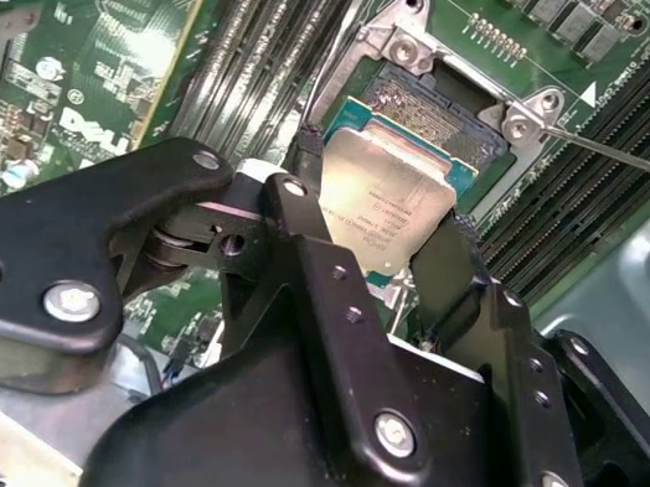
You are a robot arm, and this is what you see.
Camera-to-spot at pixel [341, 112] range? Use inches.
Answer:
5.4
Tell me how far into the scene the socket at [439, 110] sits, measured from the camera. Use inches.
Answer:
6.4
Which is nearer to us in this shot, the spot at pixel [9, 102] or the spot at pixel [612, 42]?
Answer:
spot at pixel [612, 42]
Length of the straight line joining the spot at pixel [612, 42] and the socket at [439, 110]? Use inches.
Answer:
2.1
